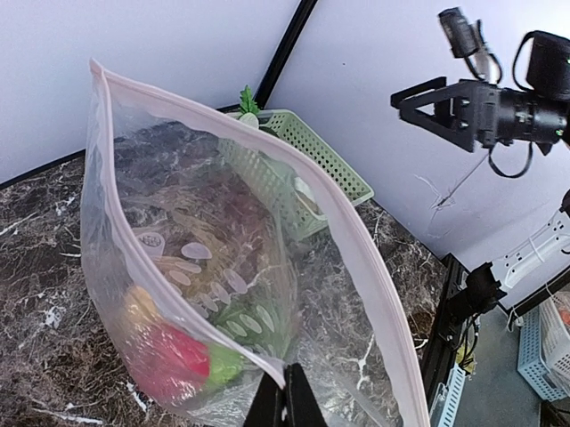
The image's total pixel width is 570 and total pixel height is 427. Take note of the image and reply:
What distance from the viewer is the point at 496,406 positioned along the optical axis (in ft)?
1.501

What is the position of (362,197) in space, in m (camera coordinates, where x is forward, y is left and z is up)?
(0.636, -0.181, 0.038)

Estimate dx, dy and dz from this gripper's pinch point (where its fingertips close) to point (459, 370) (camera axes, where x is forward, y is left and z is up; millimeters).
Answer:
(399, -369, -264)

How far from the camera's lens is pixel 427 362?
1.570 ft

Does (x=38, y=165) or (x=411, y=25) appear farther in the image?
(x=411, y=25)

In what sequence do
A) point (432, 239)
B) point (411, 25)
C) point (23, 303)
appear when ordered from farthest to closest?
point (432, 239) > point (411, 25) > point (23, 303)

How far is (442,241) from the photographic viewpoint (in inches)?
30.16

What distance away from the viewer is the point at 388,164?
77.5cm

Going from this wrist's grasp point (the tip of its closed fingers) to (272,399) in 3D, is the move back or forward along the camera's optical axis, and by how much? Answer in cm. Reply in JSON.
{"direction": "back", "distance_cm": 2.3}

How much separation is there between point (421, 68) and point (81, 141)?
761 mm

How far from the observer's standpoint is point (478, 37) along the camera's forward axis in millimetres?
226

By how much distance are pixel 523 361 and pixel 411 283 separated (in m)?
0.434

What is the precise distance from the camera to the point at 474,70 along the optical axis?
249mm

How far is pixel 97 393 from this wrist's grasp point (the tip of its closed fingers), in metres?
0.307

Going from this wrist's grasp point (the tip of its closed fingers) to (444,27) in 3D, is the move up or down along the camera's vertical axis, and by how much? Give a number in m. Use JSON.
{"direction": "up", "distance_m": 0.253}

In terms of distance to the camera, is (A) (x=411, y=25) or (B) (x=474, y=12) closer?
(B) (x=474, y=12)

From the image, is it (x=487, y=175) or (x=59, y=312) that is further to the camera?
(x=487, y=175)

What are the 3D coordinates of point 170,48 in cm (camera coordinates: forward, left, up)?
(50.7, 20.7, 32.3)

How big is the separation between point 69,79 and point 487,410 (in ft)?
3.297

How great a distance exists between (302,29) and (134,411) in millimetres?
908

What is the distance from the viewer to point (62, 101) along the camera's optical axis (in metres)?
0.393

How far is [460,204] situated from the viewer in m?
0.699

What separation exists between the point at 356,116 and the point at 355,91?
0.223ft

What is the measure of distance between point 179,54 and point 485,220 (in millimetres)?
826

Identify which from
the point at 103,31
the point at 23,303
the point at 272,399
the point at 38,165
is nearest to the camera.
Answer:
the point at 272,399

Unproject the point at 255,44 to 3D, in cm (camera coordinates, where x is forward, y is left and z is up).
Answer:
(69.4, 5.6, 43.3)

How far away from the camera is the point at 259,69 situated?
0.797m
